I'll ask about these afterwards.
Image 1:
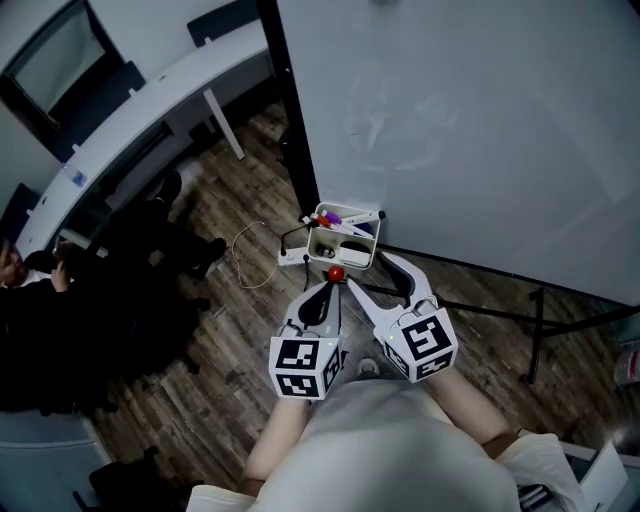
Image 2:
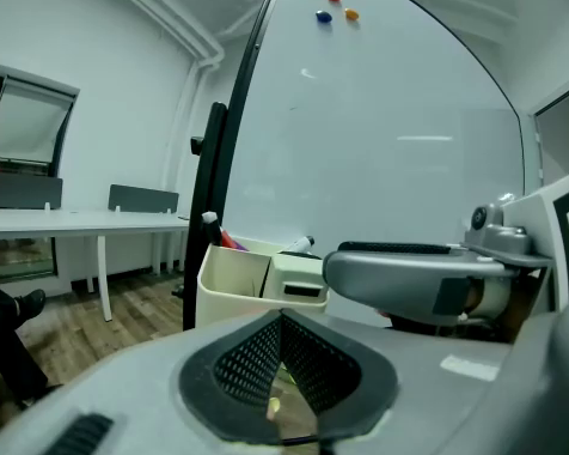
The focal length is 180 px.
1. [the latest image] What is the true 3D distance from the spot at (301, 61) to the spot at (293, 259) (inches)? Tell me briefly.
Estimated: 11.1 in.
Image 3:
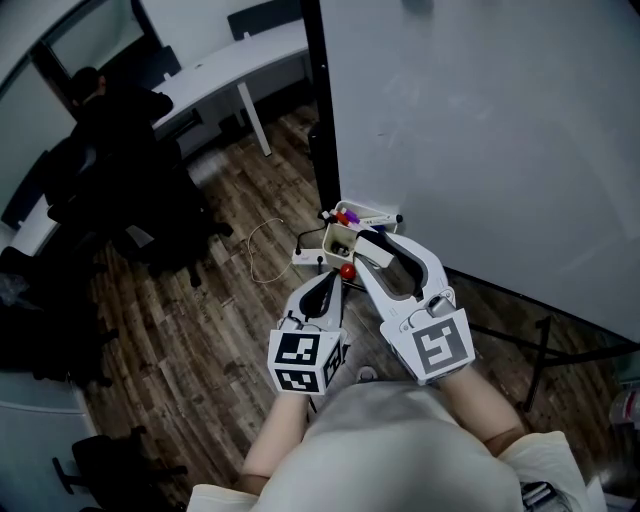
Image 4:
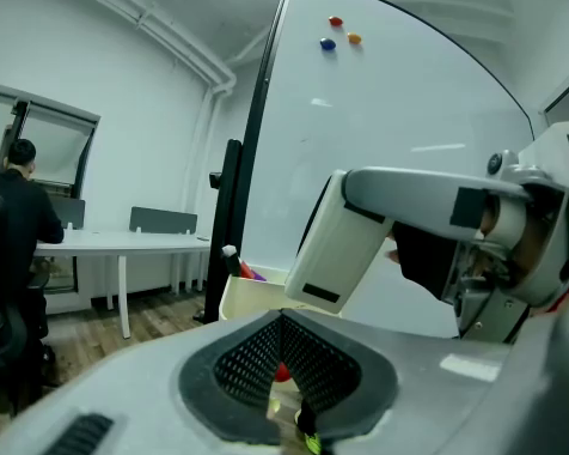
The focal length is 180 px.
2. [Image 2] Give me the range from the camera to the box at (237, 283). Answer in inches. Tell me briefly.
I'd estimate 7.3 in.
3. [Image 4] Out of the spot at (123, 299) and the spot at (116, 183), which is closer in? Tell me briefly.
It looks like the spot at (123, 299) is nearer.
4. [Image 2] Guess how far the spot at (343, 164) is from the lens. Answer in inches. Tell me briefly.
The camera is 9.5 in from the spot at (343, 164).
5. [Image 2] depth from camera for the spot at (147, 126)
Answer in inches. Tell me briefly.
59.1 in.
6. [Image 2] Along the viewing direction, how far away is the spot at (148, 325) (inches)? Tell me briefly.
Close to 43.6 in.
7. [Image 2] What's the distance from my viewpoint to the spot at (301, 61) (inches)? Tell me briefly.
About 8.3 in from the camera.
